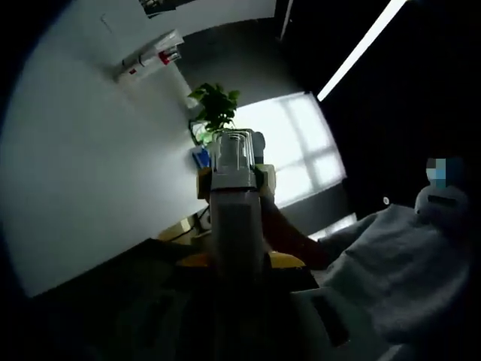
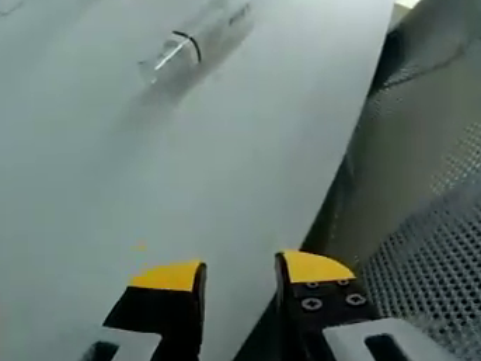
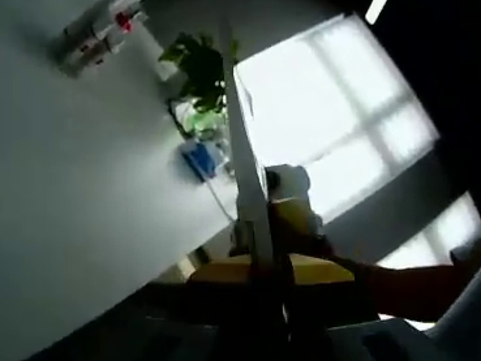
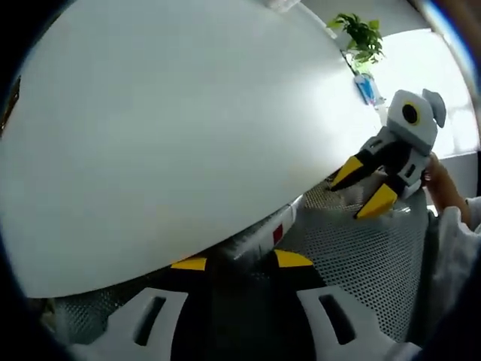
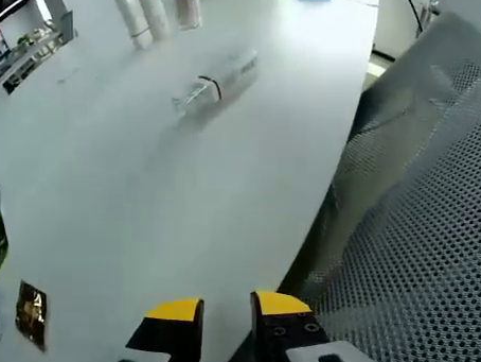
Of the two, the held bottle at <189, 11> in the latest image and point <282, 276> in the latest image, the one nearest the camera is point <282, 276> in the latest image.
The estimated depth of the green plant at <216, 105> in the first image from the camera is 3.2 ft.
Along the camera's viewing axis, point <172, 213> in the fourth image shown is 0.3 ft out.
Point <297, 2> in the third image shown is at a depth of 8.1 ft.
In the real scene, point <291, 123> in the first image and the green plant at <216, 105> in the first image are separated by 6.1 ft, point to point.
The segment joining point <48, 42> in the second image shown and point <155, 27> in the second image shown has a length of 0.5 ft.
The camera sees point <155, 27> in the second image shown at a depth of 0.9 ft.
